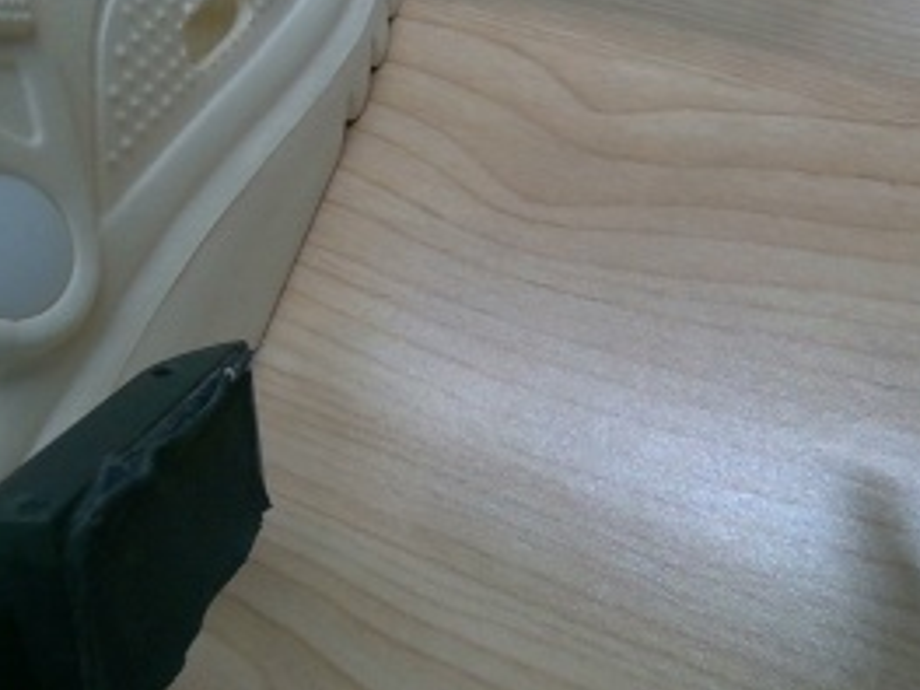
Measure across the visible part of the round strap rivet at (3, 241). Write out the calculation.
Real size ≈ 1.7 cm
Edges: (3, 176), (3, 316)
Size in pixels = 316 - 176 = 140 px
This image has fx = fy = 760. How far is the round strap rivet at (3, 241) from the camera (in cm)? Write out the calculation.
Distance = focal length · real size / size in pixels = 760 · 1.7 / 140 = 9.2 cm
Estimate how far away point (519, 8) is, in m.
0.18
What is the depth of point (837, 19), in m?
0.16
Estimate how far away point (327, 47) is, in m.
0.15
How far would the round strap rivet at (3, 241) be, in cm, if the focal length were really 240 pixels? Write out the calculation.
Distance = focal length · real size / size in pixels = 240 · 1.7 / 140 = 2.9 cm
